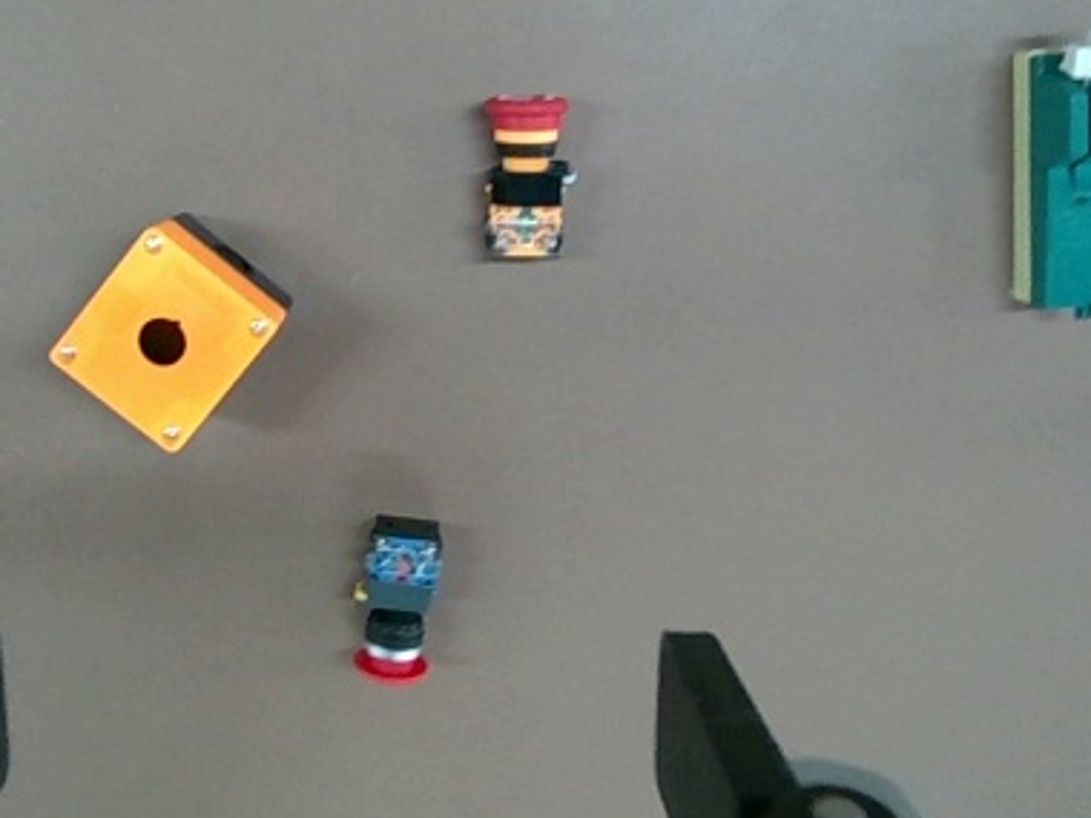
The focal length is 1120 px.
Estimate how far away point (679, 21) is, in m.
0.525
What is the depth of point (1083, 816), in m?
0.597
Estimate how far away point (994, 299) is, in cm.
54.6
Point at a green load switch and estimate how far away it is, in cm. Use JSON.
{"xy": [1089, 101], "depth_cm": 48.6}
